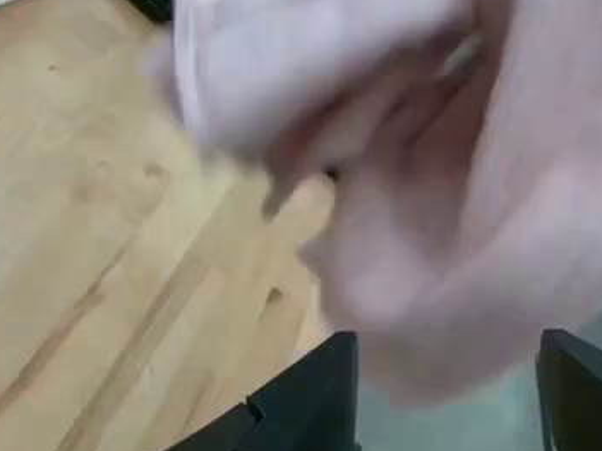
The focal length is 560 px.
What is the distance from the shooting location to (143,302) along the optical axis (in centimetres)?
49.8

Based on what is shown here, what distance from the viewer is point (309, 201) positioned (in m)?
0.74

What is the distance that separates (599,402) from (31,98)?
572 millimetres

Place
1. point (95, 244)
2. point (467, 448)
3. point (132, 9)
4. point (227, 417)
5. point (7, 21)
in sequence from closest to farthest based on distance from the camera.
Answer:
point (227, 417)
point (95, 244)
point (7, 21)
point (132, 9)
point (467, 448)

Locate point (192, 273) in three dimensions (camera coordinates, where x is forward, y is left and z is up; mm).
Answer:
(551, 100, -46)

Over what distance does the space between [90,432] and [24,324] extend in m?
0.09

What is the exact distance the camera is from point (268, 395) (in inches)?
3.04

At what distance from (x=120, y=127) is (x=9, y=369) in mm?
278

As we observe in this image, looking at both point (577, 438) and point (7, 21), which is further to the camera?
point (7, 21)

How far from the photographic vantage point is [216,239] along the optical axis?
0.60 meters

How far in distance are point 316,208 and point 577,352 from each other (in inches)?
25.96

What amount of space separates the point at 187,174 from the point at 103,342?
0.736ft

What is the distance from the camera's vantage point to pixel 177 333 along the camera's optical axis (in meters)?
0.50

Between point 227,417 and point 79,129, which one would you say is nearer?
point 227,417

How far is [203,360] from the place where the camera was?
50.2cm

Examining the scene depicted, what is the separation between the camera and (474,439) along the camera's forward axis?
2.09m

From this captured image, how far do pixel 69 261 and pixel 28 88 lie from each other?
0.18 m

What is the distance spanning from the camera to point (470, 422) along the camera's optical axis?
213.8 cm

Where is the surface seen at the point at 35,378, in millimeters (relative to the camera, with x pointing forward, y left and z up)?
(412, 181, -106)

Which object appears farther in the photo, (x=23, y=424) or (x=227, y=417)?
(x=23, y=424)

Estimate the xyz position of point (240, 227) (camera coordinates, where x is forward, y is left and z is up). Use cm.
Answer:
(62.9, 6.3, -0.3)

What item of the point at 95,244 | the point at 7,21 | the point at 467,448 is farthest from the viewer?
the point at 467,448

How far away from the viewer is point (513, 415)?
2360 millimetres
